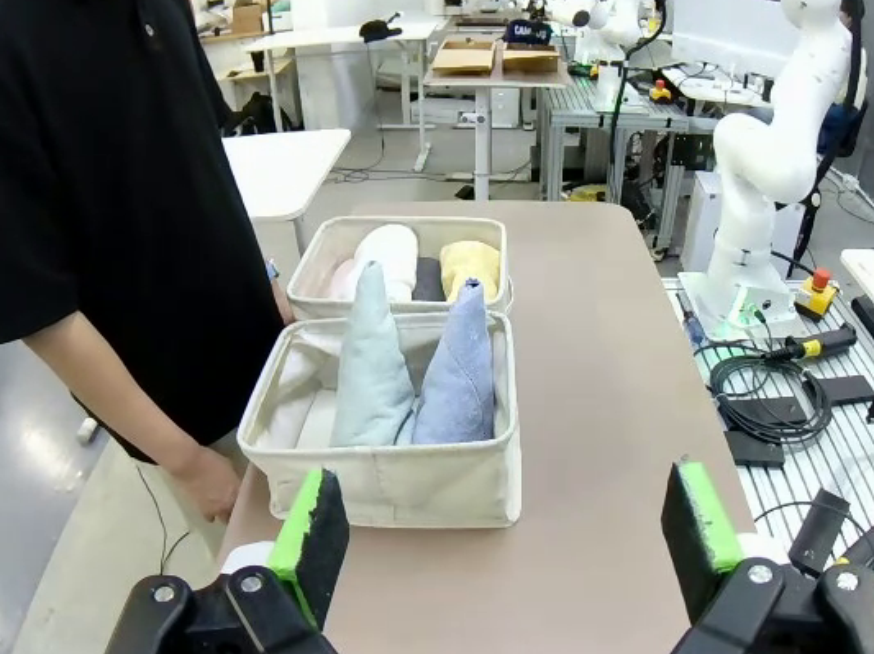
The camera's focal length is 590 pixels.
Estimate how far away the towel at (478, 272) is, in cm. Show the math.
Real size ≈ 8.3 cm
Endpoints: (441, 272), (499, 272)
Size in pixels = 499 - 441 = 58 px
Distance = focal length * real size / size in pixels = 590 * 8.3 / 58 = 84.4 cm
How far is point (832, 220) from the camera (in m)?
3.380
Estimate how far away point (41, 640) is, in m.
1.142
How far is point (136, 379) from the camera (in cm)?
64.1
